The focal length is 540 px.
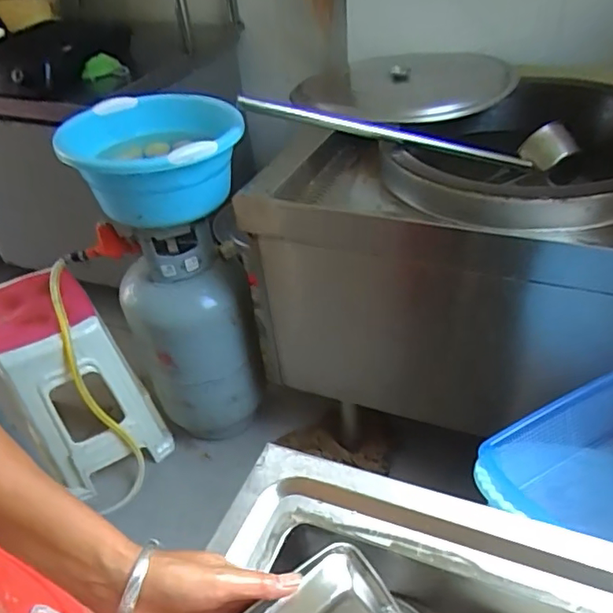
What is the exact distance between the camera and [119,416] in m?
1.362

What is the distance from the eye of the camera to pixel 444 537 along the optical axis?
18.65 inches

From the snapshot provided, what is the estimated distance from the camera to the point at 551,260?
865 mm

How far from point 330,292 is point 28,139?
980 mm

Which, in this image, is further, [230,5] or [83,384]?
[230,5]

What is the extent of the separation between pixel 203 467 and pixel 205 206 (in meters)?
0.728

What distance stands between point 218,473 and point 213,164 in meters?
0.802

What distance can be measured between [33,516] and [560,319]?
850mm

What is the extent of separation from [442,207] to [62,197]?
1.141 m

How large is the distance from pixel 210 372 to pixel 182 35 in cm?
106.7

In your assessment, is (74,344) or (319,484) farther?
(74,344)

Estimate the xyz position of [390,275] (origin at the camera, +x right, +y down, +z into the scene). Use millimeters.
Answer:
(158, -52, 1021)

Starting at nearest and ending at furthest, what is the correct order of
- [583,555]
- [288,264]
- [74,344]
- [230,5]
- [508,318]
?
[583,555], [508,318], [288,264], [74,344], [230,5]

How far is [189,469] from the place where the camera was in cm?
144.6

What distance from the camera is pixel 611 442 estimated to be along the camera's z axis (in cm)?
87.2

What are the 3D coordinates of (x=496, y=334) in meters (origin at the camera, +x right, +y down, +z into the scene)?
(0.358, 0.055, 1.001)

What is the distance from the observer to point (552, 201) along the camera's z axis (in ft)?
3.042

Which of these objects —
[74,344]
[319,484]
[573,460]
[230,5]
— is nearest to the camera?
[319,484]

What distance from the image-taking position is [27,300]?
1.366 metres

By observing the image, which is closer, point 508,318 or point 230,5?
point 508,318

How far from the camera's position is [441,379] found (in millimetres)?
1112

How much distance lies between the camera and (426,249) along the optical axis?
3.096 feet

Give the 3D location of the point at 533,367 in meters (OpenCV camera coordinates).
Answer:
(0.431, 0.117, 0.997)
